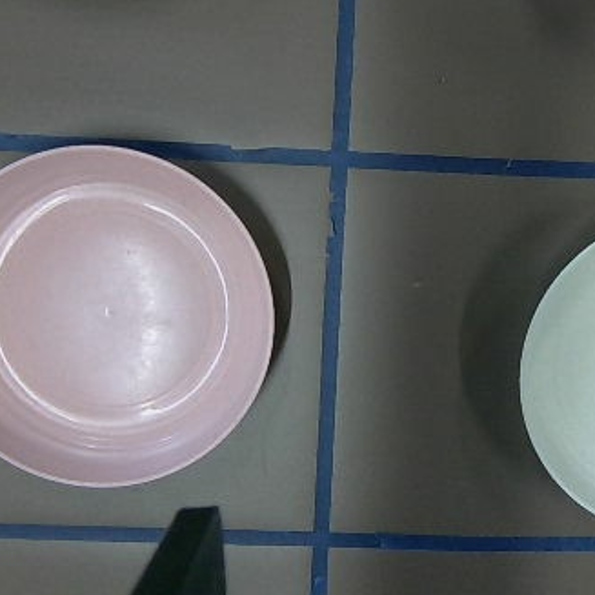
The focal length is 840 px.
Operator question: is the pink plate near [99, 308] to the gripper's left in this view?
yep

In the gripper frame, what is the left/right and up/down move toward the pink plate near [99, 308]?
left by 7.9 inches / down by 1.4 inches

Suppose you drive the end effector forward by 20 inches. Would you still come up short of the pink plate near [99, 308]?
nope

